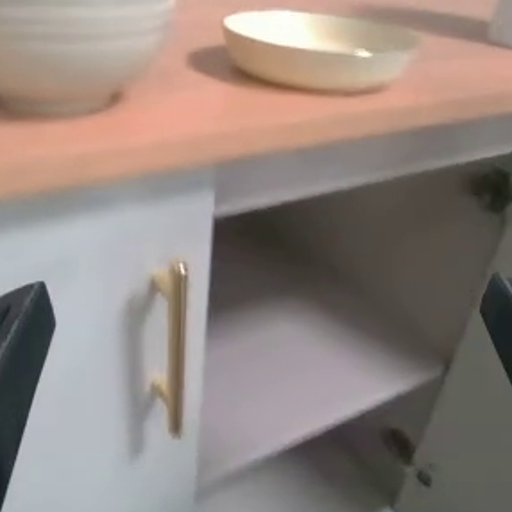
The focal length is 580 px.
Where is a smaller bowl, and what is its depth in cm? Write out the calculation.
Position in the image: (319, 54)
Edges: (225, 41), (407, 62)
Span in pixels = sqrt((407 - 225)^2 + (62 - 41)^2) = 183 px
Actual span ≈ 12.6 cm
Depth = focal length * actual span / span in pixels = 580 * 12.6 / 183 = 39.9 cm
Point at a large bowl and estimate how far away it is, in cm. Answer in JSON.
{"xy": [52, 49], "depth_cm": 27.4}
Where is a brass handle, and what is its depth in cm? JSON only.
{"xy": [170, 280], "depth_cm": 36.4}
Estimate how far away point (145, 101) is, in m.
0.345
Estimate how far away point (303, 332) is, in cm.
77.9
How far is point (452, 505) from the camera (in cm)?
79.1
